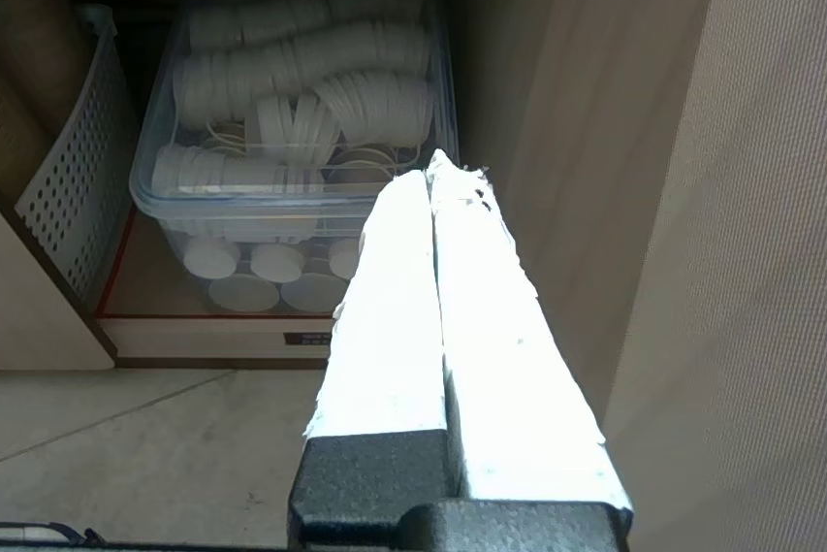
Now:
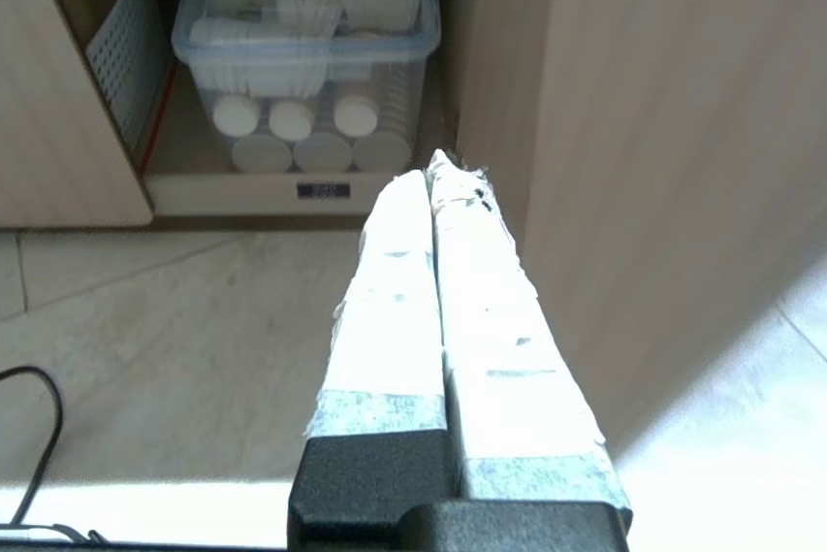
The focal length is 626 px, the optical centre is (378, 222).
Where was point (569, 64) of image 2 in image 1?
[672, 398]
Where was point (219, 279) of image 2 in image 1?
[193, 434]
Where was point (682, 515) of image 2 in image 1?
out of view
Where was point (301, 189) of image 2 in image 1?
[288, 337]
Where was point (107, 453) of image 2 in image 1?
out of view
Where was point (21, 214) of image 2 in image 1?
out of view
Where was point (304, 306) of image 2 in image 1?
[292, 472]
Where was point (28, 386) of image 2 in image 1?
out of view
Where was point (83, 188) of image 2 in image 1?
[29, 339]
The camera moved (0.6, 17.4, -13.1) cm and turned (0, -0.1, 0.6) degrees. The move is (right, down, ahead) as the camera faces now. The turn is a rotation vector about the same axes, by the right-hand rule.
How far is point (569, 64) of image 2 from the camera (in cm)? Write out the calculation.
Match in image 1: (672, 398)
Lens distortion: small
Corrected for the turn = (672, 398) rotated by (0, 0.1, -0.6) degrees = (675, 395)
Parallax in y = 395 - 64 = 331 px
Pixels from centre = 395 - 222 = 173 px
Depth = (focal length · move down - pixels from centre · move ahead) / parallax = (626 · 17.4 - 173 · (-13.1)) / 331 = (10892.4 - (-2266.3)) / 331 = 13158.7 / 331 = 39.8 cm
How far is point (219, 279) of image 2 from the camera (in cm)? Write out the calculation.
Match in image 1: (193, 434)
Lens distortion: small
Corrected for the turn = (193, 434) rotated by (0, 0.1, -0.6) degrees = (196, 436)
Parallax in y = 436 - 279 = 157 px
Pixels from centre = 436 - 222 = 214 px
Depth = (focal length · move down - pixels from centre · move ahead) / parallax = (626 · 17.4 - 214 · (-13.1)) / 157 = (10892.4 - (-2803.4)) / 157 = 13695.8 / 157 = 87.2 cm
